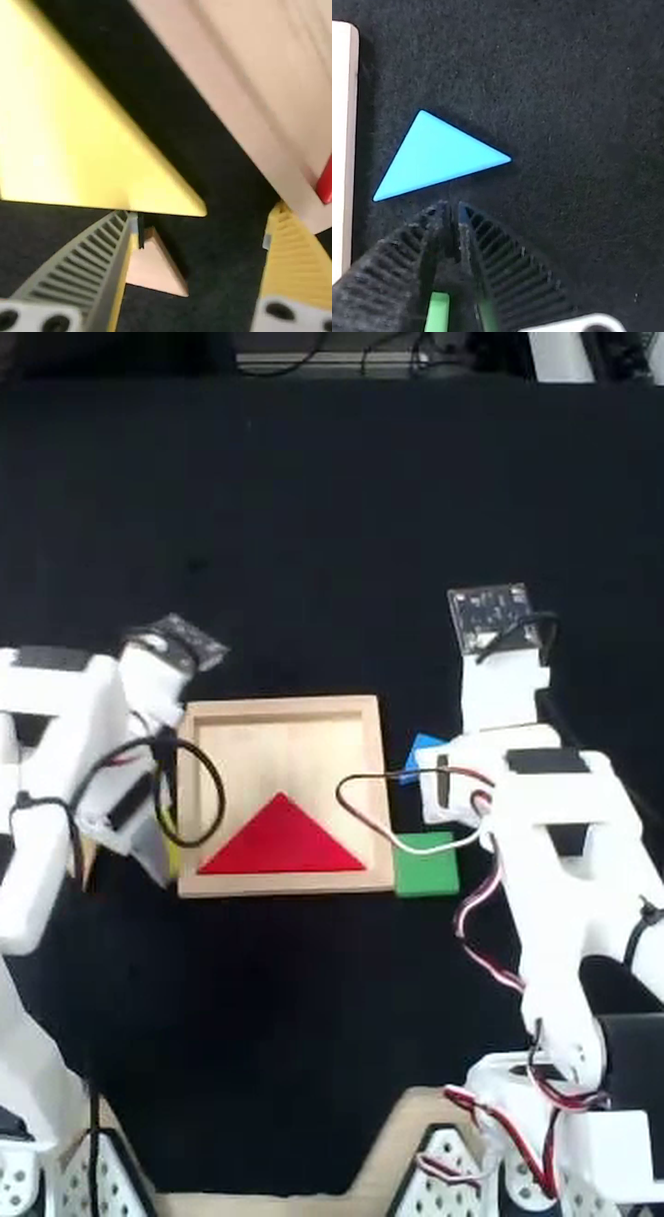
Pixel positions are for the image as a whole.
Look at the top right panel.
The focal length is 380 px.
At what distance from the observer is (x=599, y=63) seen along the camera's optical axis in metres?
0.133

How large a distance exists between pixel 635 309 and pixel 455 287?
0.214ft

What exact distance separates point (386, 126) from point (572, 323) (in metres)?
0.089

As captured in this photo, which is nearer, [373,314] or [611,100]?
[373,314]

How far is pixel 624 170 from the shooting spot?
0.135m

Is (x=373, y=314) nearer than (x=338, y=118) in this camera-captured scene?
Yes

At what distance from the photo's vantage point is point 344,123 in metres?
0.127

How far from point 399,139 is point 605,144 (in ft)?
0.237

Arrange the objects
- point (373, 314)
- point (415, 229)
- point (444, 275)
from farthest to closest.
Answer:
point (444, 275) > point (415, 229) > point (373, 314)

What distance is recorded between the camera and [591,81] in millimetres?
133

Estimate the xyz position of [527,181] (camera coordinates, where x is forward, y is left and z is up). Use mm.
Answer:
(135, -11, -6)

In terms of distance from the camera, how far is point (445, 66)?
0.132 metres

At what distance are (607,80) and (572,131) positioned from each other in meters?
0.021

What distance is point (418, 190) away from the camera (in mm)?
134

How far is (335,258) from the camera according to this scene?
0.441ft

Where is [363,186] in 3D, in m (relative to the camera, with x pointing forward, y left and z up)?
(0.134, 0.047, -0.007)

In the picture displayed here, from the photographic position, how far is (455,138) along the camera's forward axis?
0.125 metres
